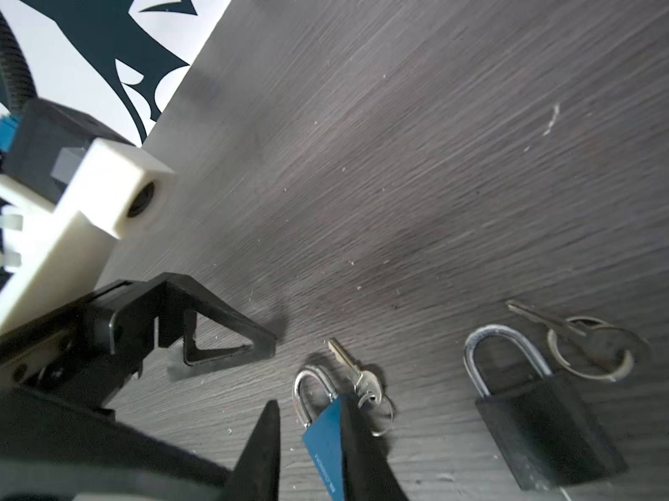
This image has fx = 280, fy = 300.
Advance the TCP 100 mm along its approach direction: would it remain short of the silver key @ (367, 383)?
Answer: nope
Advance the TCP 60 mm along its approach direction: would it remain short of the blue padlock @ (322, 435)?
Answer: nope
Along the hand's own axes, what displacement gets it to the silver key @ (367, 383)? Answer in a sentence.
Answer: It's 32 mm to the right, 40 mm down and 45 mm forward.
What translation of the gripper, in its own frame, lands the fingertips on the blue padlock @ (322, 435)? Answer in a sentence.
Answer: Shift 8 mm to the right, 62 mm down and 32 mm forward.
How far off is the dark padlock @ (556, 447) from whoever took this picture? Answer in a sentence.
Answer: By my estimate, the dark padlock @ (556, 447) is 94 mm from the camera.
